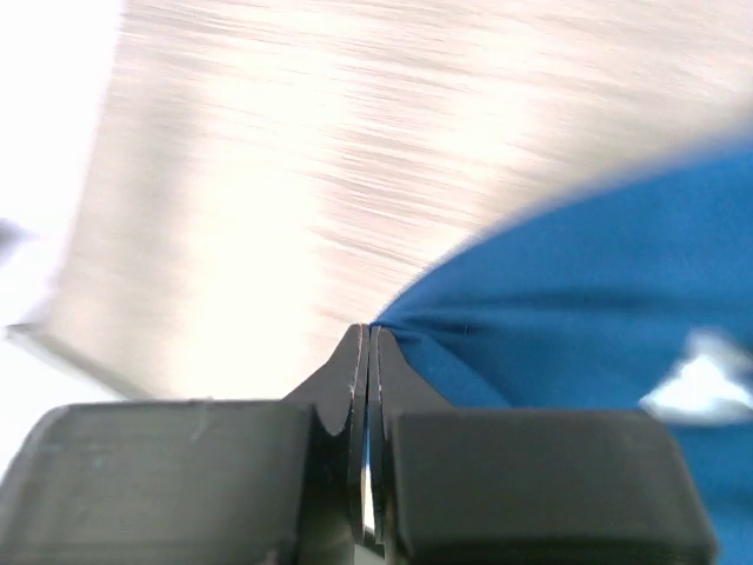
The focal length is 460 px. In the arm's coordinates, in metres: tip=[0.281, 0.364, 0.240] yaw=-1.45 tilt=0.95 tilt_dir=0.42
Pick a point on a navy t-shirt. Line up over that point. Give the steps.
Navy t-shirt: at (565, 294)
Where the gripper would land: (478, 311)
Error right in the image ≈ 0.058 m
Error up in the image ≈ 0.013 m
Image right, in the arm's axes = (cos(yaw), sin(yaw)) = (cos(-1.45), sin(-1.45)) = (0.121, -0.993)
Image up, in the arm's axes = (-sin(yaw), cos(yaw)) = (0.993, 0.121)
Move = error right * image right + error up * image up = 0.058 * (0.121, -0.993) + 0.013 * (0.993, 0.121) = (0.020, -0.056) m
Target = tip + move = (0.281, 0.364) + (0.020, -0.056) = (0.301, 0.308) m
Length of the move = sqrt(0.020^2 + (-0.056)^2) = 0.059 m
Already lined up (within 0.02 m)? 0.059 >= 0.02, so no
